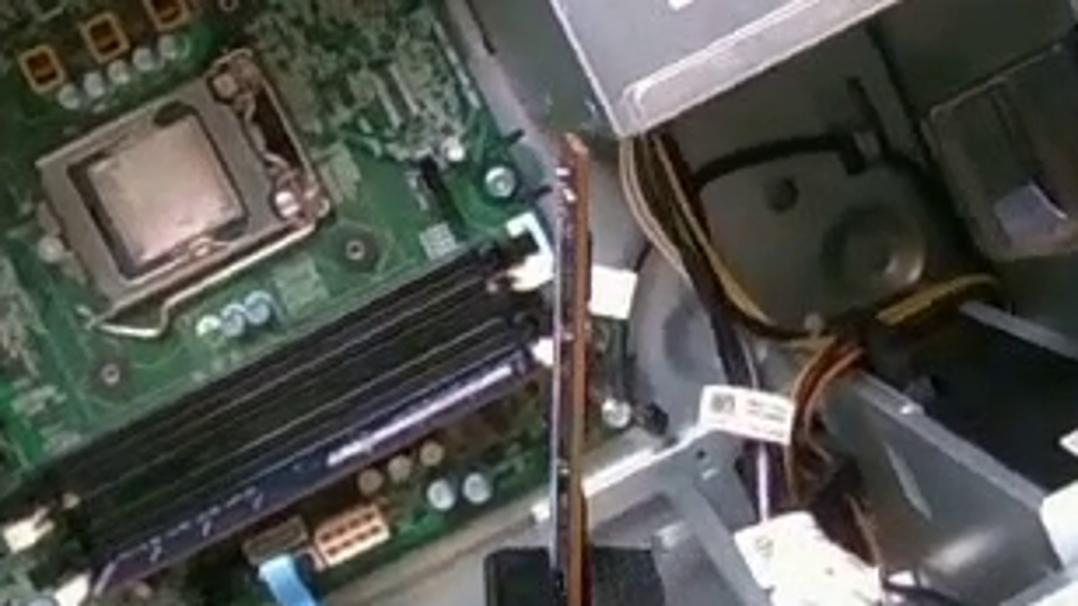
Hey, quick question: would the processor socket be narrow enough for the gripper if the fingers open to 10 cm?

yep

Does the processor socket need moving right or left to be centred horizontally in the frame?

right

